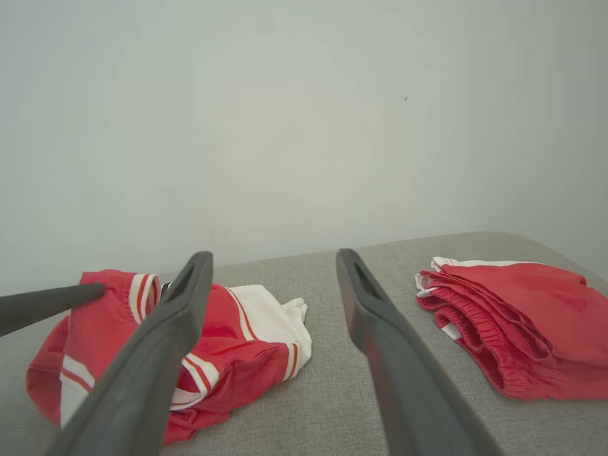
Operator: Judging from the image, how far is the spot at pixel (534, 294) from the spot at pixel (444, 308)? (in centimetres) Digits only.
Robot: 7.2
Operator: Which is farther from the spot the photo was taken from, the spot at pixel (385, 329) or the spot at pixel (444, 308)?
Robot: spot at pixel (444, 308)
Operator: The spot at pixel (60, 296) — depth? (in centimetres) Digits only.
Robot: 18.0
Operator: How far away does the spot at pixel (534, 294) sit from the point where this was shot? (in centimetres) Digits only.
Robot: 26.4
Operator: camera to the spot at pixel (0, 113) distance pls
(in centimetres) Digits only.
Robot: 55.1
